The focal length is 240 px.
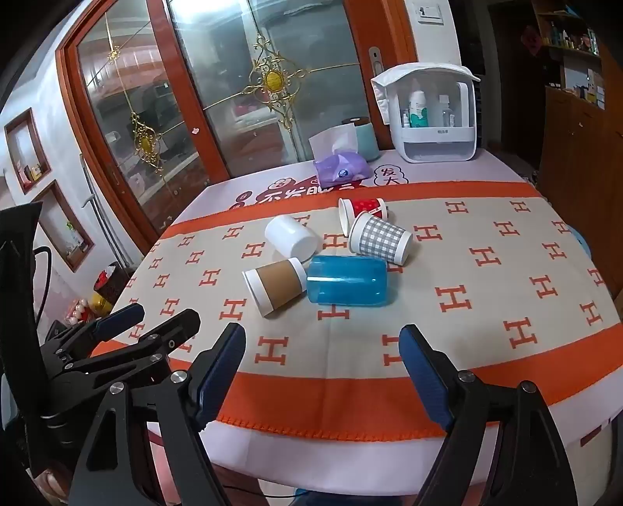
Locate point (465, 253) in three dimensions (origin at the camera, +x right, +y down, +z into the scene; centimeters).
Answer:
(24.7, -2.5, 35.9)

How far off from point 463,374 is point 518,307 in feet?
0.99

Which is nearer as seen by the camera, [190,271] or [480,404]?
[480,404]

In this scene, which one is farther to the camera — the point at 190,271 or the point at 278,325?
the point at 190,271

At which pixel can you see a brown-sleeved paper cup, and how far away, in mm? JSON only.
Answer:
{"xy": [277, 284], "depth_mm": 336}

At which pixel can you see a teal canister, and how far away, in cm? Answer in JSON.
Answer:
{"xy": [366, 138], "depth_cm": 64.7}

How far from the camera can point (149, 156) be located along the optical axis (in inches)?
33.54

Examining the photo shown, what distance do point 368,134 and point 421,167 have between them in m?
0.19

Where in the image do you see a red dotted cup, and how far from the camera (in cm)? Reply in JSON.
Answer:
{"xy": [361, 208], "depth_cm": 41.3}

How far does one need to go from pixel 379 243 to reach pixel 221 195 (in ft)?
2.22

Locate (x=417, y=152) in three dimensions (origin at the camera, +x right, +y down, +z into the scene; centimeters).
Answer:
(28.7, -34.7, 62.0)

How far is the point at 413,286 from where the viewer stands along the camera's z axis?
341 millimetres

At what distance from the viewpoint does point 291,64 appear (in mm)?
591

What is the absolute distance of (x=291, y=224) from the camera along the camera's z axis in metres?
0.43

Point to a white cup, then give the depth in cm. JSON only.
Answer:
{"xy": [291, 236], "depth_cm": 41.0}

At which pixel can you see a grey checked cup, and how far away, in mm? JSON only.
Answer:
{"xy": [381, 238], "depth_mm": 350}

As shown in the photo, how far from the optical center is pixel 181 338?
13.5 centimetres

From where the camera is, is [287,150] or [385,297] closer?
[385,297]

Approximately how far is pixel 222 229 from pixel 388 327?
49.7 centimetres

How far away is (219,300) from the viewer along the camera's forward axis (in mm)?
413

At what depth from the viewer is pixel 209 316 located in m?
0.39

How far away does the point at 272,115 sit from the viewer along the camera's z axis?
0.75 metres

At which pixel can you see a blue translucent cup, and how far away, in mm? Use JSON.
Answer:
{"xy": [347, 285], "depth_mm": 313}
